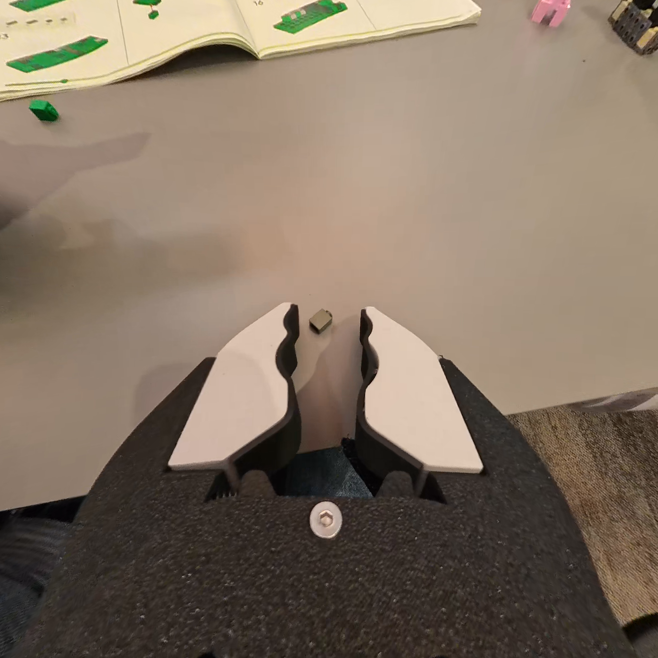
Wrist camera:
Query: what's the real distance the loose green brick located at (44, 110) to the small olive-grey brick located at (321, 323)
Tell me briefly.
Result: Close to 0.233 m.
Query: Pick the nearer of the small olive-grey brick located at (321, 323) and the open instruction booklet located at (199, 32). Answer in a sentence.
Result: It looks like the small olive-grey brick is nearer.
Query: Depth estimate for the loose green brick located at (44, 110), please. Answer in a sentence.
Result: It's roughly 0.182 m from the lens.
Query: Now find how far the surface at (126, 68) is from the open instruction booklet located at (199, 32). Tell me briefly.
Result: 0.059 m
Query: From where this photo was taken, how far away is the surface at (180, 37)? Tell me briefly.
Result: About 0.202 m from the camera.
